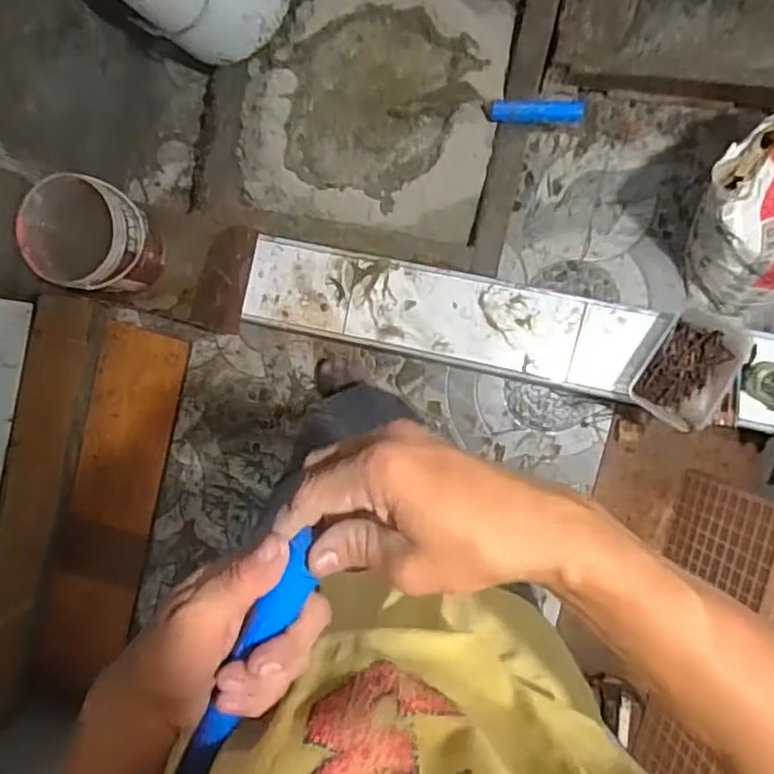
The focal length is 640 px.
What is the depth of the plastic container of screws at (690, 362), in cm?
103.3
